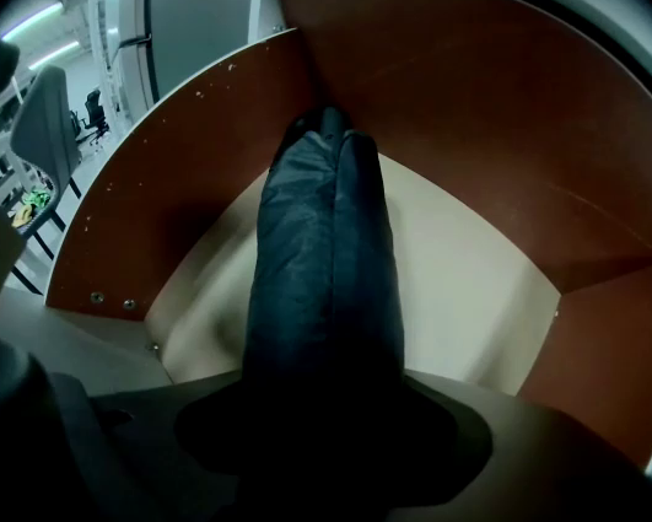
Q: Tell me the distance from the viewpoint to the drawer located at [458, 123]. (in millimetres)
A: 83
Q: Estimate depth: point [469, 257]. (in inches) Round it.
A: 4
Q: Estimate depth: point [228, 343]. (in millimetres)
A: 119
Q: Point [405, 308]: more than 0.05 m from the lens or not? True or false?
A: true
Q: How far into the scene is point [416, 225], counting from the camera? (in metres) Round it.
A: 0.13
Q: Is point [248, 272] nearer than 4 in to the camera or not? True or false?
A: false
